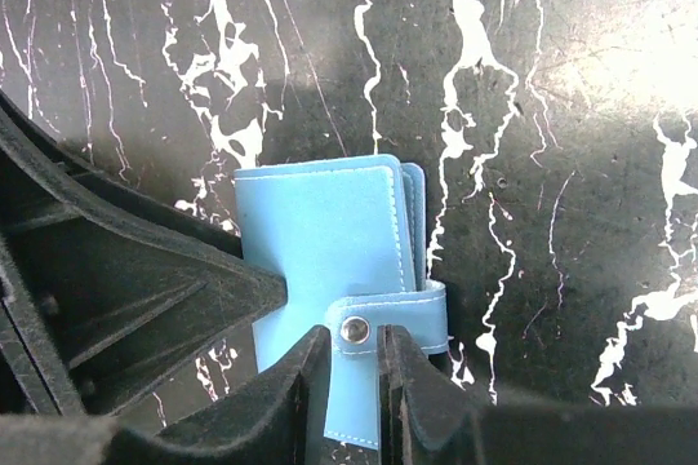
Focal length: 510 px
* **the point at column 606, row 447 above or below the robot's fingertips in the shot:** Below.
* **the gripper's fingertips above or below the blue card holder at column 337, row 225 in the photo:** Below.
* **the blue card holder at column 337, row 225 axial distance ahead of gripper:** 42 millimetres.
